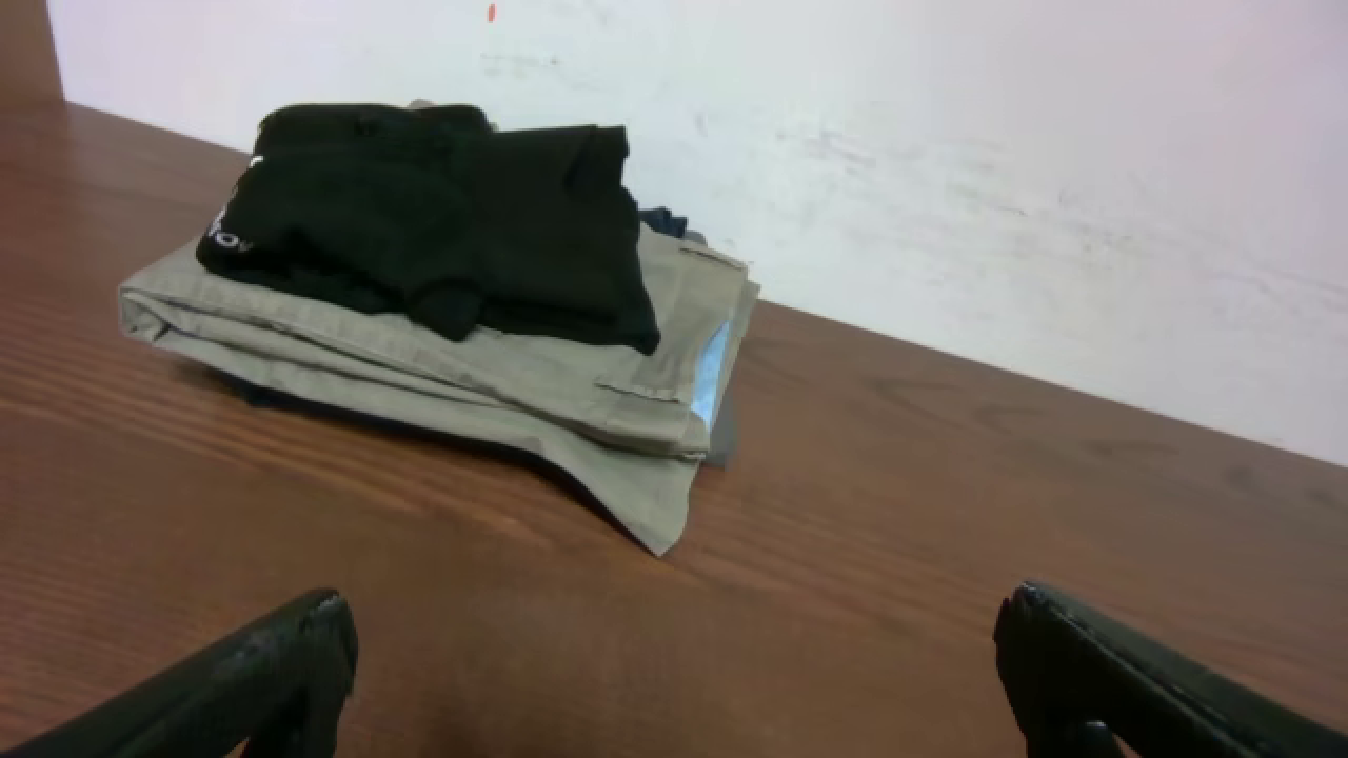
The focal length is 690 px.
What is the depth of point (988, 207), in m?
0.55
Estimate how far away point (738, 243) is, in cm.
58.4
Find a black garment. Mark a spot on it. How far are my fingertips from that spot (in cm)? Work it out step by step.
Where the fingertips would meet: pixel (673, 622), depth ≈ 9.5 cm
Black garment: pixel (409, 211), depth ≈ 33.0 cm
Forward = object depth − fingertip depth = 33.0 − 9.5 = 23.5 cm
Right of the fingertips ≈ -13.0 cm
Down from the fingertips ≈ -11.5 cm
Total distance = √(forward² + right² + down²) = √(23.5² + (-13.0)² + (-11.5)²) = 29.2 cm
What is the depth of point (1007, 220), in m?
0.56
